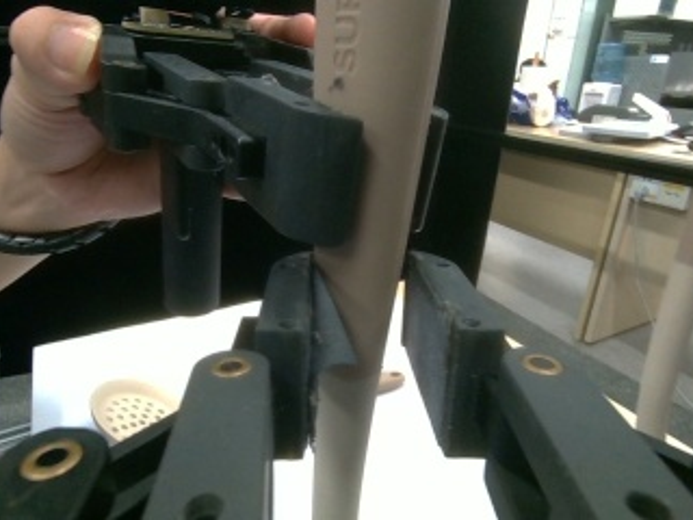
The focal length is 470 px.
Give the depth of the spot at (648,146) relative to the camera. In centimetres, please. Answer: Around 163.8 cm
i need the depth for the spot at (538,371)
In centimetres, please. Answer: Around 7.0 cm
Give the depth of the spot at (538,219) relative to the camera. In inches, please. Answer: Around 75.7 in
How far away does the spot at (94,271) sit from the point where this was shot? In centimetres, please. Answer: Around 112.9 cm
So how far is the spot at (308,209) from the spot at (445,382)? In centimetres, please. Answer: Around 4.1 cm
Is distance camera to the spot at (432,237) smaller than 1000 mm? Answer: No
